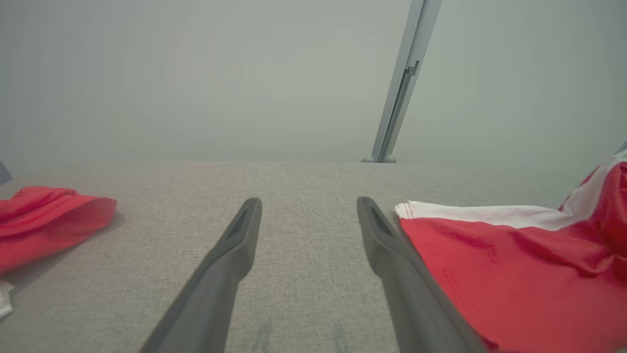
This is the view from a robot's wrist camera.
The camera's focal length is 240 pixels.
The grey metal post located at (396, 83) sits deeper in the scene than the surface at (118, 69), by 13.4 cm.
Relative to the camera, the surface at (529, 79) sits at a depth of 65.5 cm.
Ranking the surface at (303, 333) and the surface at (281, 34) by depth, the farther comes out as the surface at (281, 34).
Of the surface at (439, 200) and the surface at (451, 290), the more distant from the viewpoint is the surface at (439, 200).
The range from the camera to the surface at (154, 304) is 16.5 cm.
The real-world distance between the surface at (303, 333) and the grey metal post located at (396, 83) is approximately 62.6 cm.
